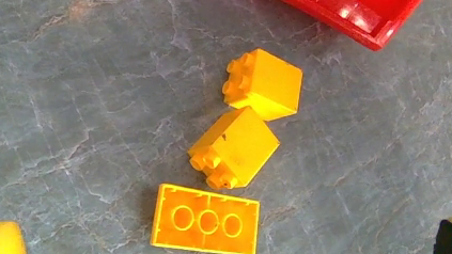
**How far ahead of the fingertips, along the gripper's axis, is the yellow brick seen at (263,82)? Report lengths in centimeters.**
17.1 centimeters

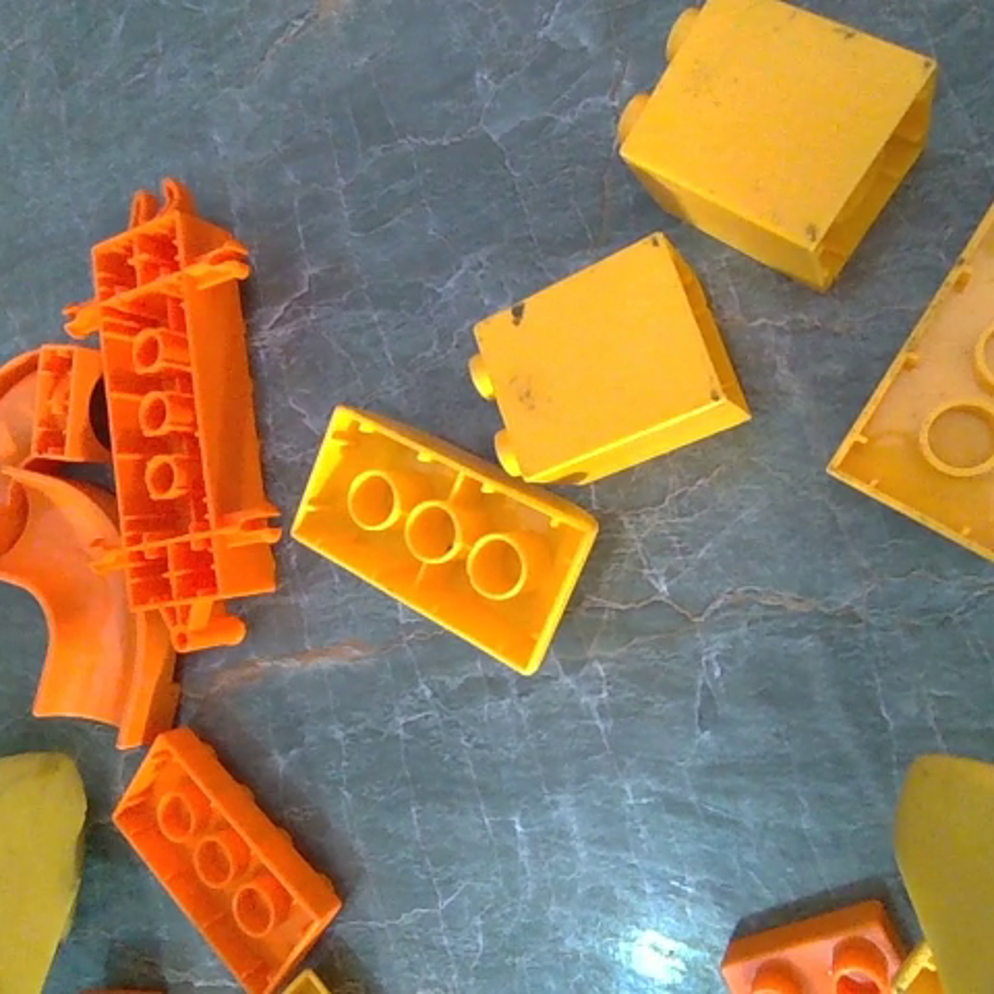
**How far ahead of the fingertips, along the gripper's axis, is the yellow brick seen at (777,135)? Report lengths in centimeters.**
7.2 centimeters

